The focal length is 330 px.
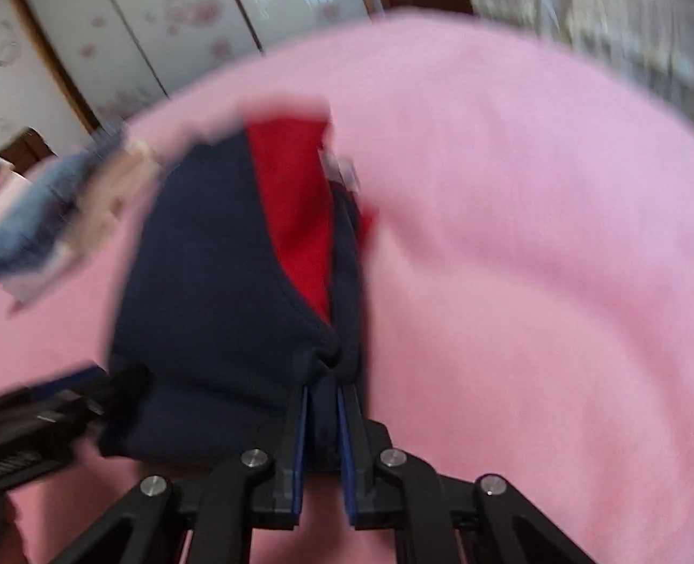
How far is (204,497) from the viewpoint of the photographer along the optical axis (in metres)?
0.056

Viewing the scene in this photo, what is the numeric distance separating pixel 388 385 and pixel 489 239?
0.096m

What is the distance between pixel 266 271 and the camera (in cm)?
13.0

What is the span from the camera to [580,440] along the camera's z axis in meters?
0.091

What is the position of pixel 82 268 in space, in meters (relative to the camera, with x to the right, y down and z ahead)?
(-0.318, -0.024, 0.304)

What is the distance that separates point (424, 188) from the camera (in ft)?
0.677

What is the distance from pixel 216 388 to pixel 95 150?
428 mm

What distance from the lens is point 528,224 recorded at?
164 mm

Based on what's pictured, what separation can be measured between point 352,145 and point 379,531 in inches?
10.74

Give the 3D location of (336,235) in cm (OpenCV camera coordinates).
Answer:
(-0.5, -2.3, 16.0)

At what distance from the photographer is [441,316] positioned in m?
0.144

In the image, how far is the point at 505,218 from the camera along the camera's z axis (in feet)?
0.562

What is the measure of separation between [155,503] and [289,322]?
0.260ft

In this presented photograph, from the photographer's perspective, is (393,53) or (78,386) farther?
(393,53)

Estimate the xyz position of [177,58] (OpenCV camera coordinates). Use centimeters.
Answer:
(-100.6, -143.2, 149.9)

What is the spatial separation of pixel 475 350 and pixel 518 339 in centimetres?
2.0

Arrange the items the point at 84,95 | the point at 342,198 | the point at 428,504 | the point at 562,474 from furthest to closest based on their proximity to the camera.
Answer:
the point at 84,95, the point at 342,198, the point at 562,474, the point at 428,504

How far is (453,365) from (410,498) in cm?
7.4

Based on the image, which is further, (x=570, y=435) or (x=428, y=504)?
(x=570, y=435)

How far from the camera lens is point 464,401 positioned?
0.116 metres

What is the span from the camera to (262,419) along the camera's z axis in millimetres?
118

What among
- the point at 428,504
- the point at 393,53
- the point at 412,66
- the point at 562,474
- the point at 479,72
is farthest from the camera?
the point at 393,53

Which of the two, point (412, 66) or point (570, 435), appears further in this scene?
point (412, 66)
